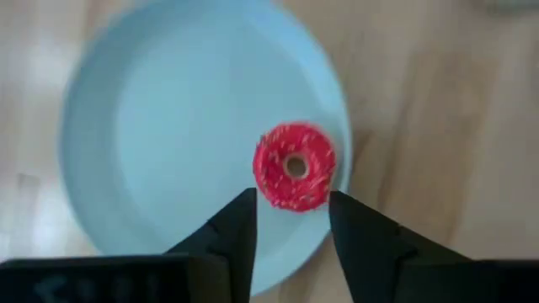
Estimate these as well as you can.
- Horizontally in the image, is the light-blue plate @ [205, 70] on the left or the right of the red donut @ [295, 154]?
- Left
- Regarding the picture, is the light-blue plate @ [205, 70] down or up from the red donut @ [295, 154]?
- Up
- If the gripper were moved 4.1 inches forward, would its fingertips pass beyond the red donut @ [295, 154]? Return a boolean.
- True
